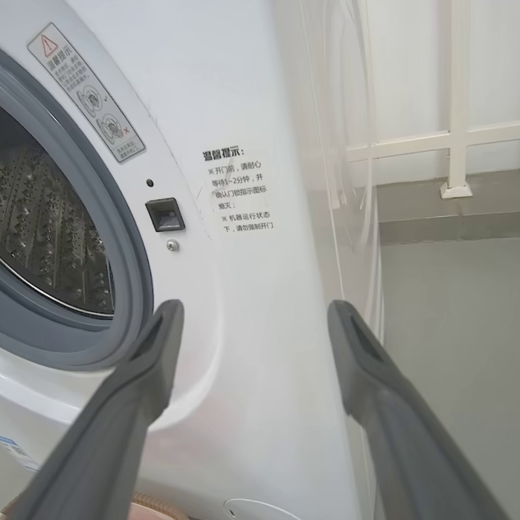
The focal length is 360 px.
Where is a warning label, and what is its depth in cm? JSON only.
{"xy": [51, 48], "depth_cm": 20.1}
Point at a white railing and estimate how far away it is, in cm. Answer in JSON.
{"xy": [461, 137], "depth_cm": 85.2}
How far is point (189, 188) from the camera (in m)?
0.199
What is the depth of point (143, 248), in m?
0.263
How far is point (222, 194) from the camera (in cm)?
19.4
